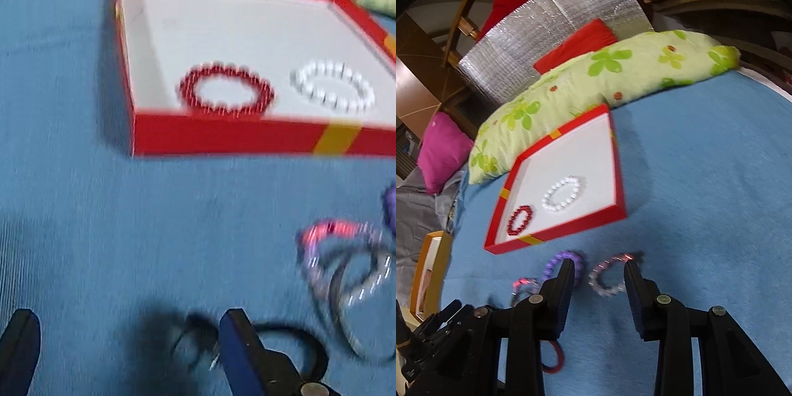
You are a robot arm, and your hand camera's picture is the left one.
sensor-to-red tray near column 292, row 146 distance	23.2 cm.
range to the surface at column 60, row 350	14.5 cm.
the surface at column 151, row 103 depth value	24.8 cm.
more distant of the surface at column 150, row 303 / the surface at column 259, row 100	The surface at column 259, row 100.
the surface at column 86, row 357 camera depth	14.6 cm.
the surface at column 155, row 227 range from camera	19.1 cm.
